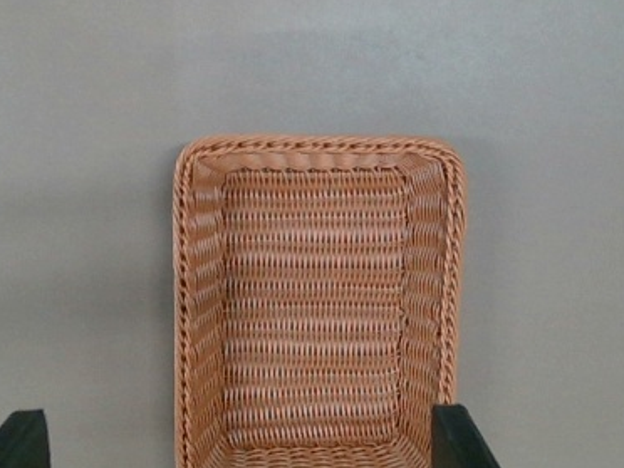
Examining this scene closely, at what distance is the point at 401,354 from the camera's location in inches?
24.84

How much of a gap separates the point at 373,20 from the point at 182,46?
173 mm

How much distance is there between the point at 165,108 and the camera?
58.0cm

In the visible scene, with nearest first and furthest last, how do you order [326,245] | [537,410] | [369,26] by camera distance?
[369,26], [326,245], [537,410]

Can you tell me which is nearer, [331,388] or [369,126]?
[369,126]

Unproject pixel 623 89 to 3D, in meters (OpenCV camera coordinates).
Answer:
(0.283, -0.132, 0.592)

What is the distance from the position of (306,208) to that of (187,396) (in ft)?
0.648

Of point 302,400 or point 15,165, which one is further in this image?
point 302,400

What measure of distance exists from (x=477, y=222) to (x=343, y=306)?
0.148 metres

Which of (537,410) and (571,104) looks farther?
(537,410)

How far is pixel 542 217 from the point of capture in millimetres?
614

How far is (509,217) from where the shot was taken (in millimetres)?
613

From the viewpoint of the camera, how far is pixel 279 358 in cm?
63.0

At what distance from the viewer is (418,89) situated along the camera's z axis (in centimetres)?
58.5

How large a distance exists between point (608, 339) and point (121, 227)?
18.68 inches

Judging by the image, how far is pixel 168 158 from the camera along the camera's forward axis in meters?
0.589

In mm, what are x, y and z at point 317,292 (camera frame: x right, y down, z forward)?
(5, 54, 618)

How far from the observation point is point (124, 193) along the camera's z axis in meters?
0.594

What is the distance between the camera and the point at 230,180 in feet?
1.939

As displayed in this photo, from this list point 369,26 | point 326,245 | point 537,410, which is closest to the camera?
point 369,26

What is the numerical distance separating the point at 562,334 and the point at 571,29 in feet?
0.937

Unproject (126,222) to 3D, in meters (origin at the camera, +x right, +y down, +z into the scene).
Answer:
(-0.173, -0.011, 0.600)

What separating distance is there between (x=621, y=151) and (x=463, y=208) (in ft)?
0.579
